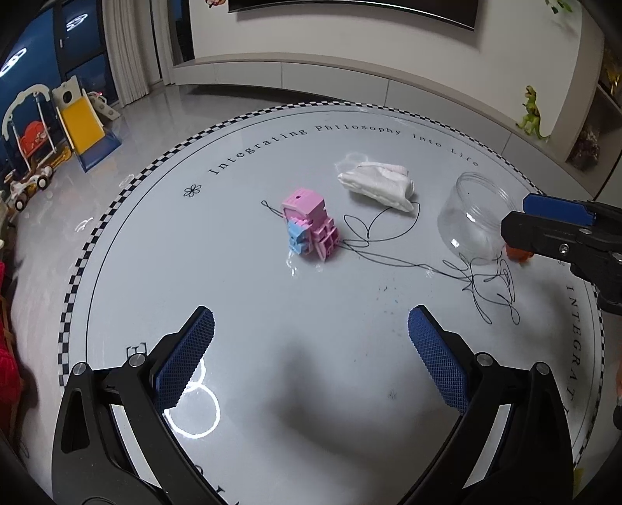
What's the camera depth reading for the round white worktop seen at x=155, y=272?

19.1cm

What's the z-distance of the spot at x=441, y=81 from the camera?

97.0cm

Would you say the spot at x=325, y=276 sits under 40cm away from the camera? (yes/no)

yes

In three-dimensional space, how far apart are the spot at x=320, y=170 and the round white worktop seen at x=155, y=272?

21.9cm

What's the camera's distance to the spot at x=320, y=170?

28.5cm

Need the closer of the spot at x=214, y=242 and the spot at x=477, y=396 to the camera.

the spot at x=477, y=396

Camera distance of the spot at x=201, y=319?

9.5cm

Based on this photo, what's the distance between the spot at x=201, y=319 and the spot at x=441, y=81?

152.2cm

